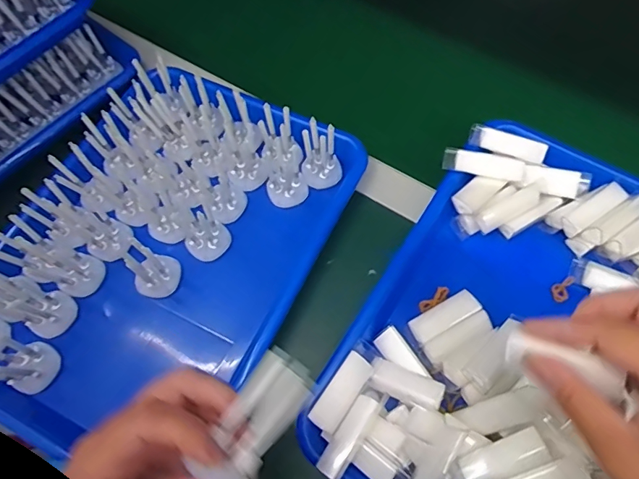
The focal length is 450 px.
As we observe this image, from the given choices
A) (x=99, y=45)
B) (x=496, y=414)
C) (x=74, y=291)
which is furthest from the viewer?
(x=99, y=45)

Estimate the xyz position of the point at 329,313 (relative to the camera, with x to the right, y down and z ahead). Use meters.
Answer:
(0.009, 0.065, 0.394)

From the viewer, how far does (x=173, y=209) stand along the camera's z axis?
40.2cm

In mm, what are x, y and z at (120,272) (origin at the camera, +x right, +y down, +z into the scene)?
(-172, 28, 394)

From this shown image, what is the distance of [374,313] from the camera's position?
0.345 metres

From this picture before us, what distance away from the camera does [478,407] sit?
0.311 metres

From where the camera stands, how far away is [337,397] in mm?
316

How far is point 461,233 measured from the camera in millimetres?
385

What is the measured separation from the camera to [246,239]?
40.1 cm

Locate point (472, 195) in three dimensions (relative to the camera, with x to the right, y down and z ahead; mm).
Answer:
(130, -38, 378)

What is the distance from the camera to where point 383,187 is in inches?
16.44

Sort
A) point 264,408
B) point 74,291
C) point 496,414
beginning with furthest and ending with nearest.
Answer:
point 74,291
point 496,414
point 264,408

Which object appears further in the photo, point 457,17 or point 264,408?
point 457,17

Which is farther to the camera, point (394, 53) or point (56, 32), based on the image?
point (394, 53)

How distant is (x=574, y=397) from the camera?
0.678 ft

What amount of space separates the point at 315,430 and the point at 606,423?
18.0cm

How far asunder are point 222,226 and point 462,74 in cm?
89.2

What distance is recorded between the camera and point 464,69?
105.5 cm

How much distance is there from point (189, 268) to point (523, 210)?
0.946ft

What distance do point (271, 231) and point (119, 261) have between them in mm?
133

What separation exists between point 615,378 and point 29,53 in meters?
0.478

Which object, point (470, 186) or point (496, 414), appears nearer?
point (496, 414)
